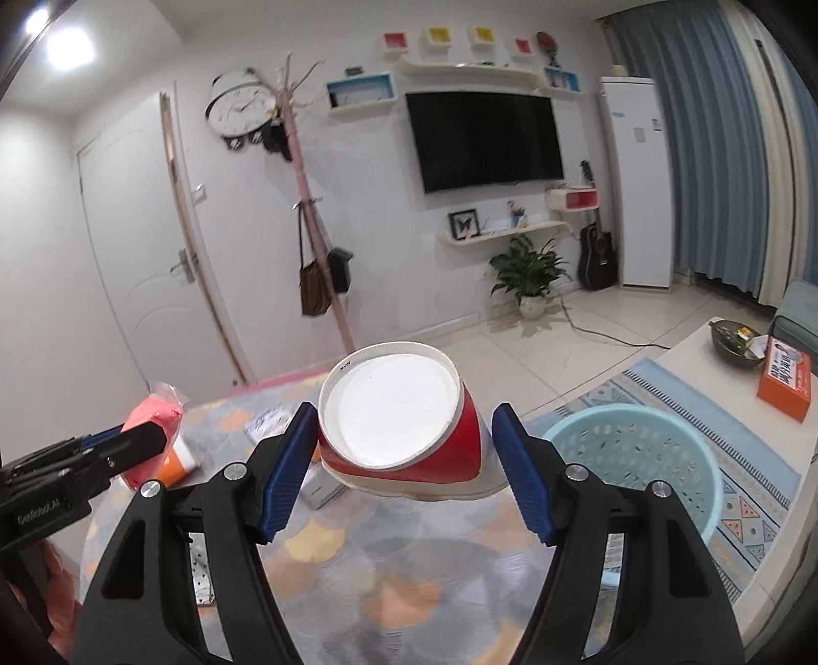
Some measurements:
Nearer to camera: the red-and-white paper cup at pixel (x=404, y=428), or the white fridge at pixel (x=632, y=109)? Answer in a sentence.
Checking the red-and-white paper cup at pixel (x=404, y=428) against the white fridge at pixel (x=632, y=109), the one with less depth is the red-and-white paper cup.
